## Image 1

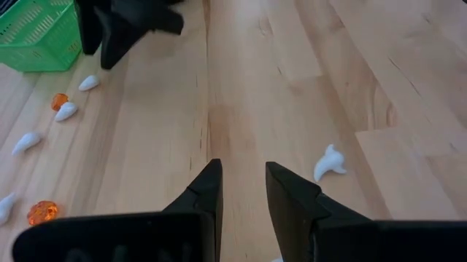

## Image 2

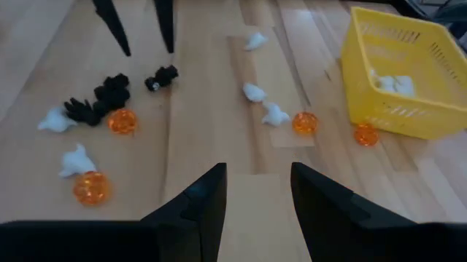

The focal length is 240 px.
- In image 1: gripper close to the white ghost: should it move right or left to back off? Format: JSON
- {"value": "left"}
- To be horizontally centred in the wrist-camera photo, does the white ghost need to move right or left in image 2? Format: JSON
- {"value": "right"}
